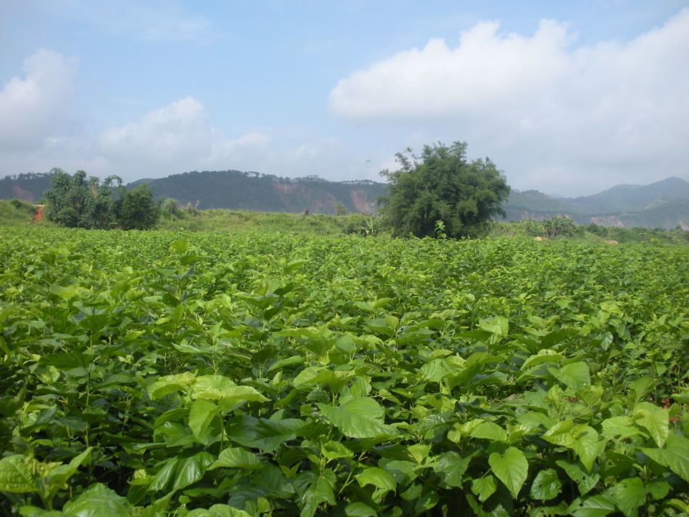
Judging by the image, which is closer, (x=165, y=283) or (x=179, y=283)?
(x=179, y=283)

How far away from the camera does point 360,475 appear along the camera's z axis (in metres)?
1.31

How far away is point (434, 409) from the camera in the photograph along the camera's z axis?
1637 mm

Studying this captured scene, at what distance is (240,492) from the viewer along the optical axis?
127 centimetres

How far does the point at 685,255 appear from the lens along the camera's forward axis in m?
9.57

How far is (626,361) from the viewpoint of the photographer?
11.7 ft

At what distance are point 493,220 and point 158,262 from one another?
31.8 m

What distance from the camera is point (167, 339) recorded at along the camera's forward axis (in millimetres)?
2056

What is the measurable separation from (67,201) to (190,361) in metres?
42.7

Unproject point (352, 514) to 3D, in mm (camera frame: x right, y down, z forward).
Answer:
(25, 761, 1338)

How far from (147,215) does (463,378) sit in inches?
1654

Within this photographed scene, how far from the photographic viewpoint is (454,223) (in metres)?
29.3

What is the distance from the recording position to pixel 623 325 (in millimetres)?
3103

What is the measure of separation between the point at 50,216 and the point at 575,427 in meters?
44.6

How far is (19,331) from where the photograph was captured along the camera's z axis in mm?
1989

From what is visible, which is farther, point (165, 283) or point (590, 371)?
point (165, 283)

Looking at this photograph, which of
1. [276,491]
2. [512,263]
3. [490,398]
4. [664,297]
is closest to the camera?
[276,491]

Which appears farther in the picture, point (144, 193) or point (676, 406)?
point (144, 193)

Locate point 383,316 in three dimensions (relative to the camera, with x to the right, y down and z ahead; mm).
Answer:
(259, 388, 3014)

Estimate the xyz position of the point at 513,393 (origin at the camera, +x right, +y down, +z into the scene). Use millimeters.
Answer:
(845, 673, 2262)

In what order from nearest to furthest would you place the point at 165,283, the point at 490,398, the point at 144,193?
1. the point at 490,398
2. the point at 165,283
3. the point at 144,193

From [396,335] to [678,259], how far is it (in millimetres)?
8799

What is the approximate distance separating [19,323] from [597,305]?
4713 mm
